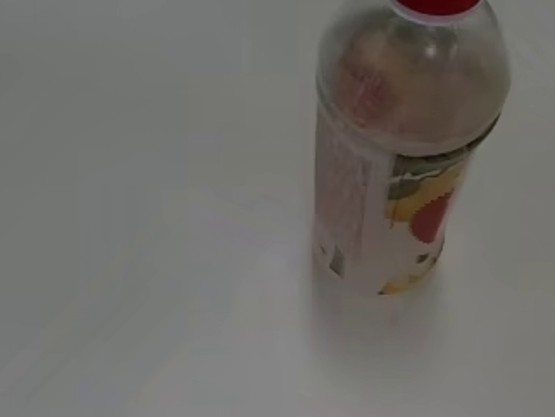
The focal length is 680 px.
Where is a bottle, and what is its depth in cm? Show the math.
Location: (405, 87)
Edge pixels: (317, 81), (507, 86)
Apparent size = √((507 − 317)² + (86 − 81)²) = 190 px
Physical size ≈ 6.3 cm
Distance = focal length × physical size ÷ apparent size = 680 × 6.3 ÷ 190 = 22.5 cm
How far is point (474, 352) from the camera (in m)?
0.353
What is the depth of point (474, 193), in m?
0.388
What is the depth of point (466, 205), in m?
0.385
